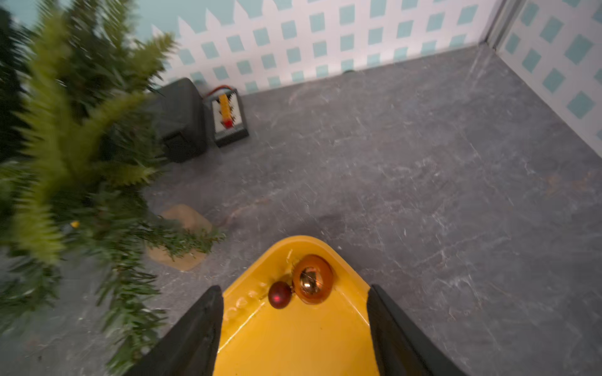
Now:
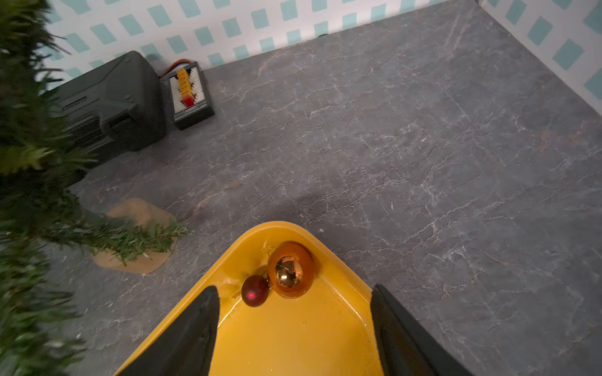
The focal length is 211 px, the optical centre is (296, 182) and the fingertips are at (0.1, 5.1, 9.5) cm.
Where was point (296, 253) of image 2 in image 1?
[318, 265]
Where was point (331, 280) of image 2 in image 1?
[346, 293]
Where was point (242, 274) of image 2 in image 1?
[269, 279]
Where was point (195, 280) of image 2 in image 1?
[228, 281]
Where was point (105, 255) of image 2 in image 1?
[158, 251]
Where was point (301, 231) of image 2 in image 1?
[325, 246]
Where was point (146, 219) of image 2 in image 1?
[191, 223]
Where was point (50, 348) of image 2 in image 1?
[146, 313]
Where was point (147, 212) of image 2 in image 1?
[192, 217]
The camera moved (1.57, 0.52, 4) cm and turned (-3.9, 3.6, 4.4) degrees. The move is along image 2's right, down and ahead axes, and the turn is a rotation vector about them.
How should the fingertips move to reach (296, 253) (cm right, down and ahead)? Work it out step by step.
Same point in image 1: (318, 265)
Lens distortion: small
Without the rotation = (318, 265) rotated by (3.9, -3.6, -4.4) degrees = (310, 247)
Shift in x = 310 - 296 = 14 px
Pixels from centre = 310 - 296 = 14 px
Depth = (focal length · move right - pixels from centre · move ahead) / shift = (211 · 1.57 - 14 · 4) / 14 = (331.27 - 56) / 14 = 275.27 / 14 = 19.7 cm
Right of the camera ≈ 0.0 cm
Down from the camera ≈ 6.2 cm
Offset = (right, down, depth) - fingertips = (0.0, 6.2, 19.7) - (0.1, 5.1, 9.5) = (-0.1, 1.1, 10.2) cm
Between the fingers? no
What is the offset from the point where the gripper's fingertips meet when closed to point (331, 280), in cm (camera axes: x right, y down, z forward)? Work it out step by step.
Same point in image 1: (346, 293)
Lens distortion: small
Without the rotation = (346, 293) rotated by (3.9, -3.6, -4.4) degrees = (338, 271)
Shift in y = 271 - 280 = -9 px, too small to triangulate
Depth by eye ≈ 22.0 cm
Right of the camera ≈ 3.7 cm
Down from the camera ≈ 9.6 cm
Offset = (right, down, depth) - fingertips = (3.7, 9.6, 22.0) - (0.1, 5.1, 9.5) = (3.6, 4.5, 12.5) cm
Between the fingers? no
